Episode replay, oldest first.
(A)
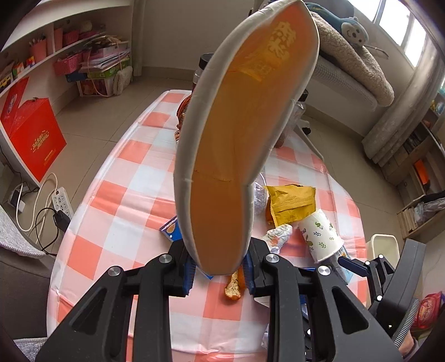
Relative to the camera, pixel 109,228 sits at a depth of 8.8 inches.
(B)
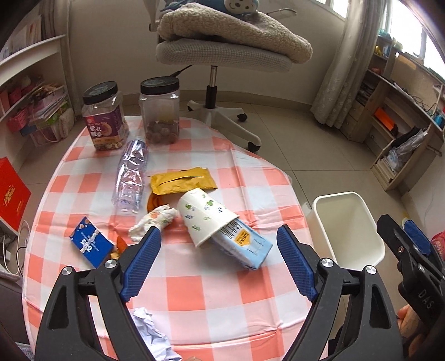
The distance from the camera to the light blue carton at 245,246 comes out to 9.4 inches.
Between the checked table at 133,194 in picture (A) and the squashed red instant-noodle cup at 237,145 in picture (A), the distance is 10.2 inches.
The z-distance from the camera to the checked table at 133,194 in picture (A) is 10.5 inches.
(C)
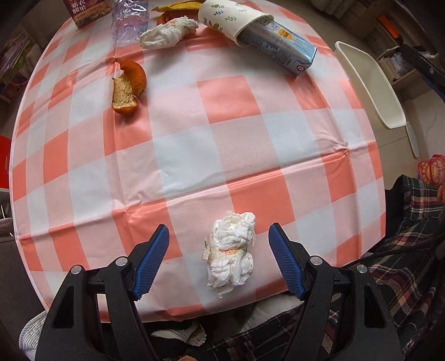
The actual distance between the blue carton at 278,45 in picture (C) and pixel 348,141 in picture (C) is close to 5.9 inches.
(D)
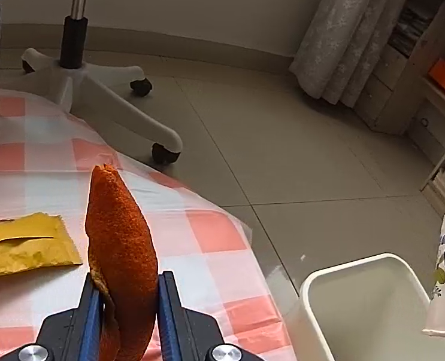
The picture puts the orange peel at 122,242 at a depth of 4.2 inches.
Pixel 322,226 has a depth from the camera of 36.4 inches.
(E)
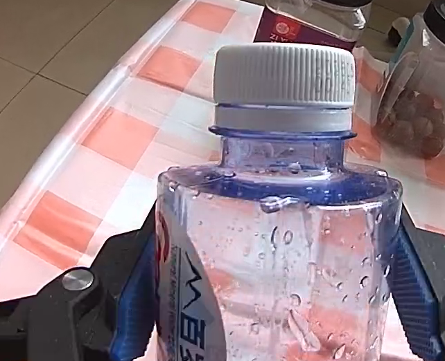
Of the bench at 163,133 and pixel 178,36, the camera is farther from pixel 178,36.
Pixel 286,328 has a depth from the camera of 3.1 inches.
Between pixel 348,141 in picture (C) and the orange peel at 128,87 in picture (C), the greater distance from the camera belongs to pixel 348,141 in picture (C).
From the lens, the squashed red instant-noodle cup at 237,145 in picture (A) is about 2.4 inches away.
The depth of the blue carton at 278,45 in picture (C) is 5.6 inches.
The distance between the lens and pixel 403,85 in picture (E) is 15.7 inches.
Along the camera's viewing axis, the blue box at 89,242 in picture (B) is 8.6 inches out.
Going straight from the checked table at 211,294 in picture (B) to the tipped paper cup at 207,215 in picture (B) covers 4.9 inches.
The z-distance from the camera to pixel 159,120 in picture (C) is 6.0 inches.
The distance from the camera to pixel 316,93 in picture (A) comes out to 40.2 inches.
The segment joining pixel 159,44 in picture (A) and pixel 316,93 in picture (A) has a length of 47.6 inches.
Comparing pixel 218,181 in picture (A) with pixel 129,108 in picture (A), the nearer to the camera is pixel 218,181 in picture (A).
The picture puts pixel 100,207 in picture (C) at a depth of 5.4 inches.
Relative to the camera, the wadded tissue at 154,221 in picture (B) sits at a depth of 10.0 inches.
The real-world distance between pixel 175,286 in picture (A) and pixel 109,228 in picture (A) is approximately 8.8 inches.
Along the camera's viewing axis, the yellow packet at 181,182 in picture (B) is 12.5 inches out.
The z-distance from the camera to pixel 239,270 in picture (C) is 4.5 inches.
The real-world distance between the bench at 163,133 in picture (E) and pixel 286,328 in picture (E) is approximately 13.5 inches.
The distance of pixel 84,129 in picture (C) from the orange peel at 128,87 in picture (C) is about 2.7 inches.
